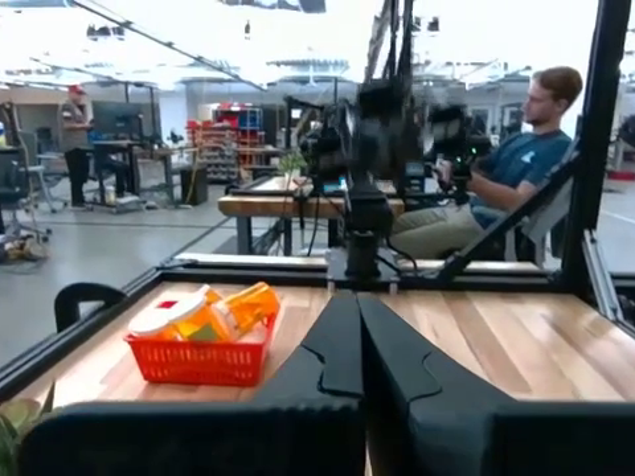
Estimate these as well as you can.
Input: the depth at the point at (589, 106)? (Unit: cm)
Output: 65.4
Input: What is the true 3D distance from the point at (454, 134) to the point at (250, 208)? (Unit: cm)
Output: 136.1
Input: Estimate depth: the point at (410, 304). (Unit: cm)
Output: 68.5
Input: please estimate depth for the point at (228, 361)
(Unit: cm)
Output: 45.1
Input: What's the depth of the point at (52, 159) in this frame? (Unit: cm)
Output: 489.9
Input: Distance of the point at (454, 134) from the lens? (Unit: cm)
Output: 50.9
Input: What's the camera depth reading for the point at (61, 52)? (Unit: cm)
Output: 492.8
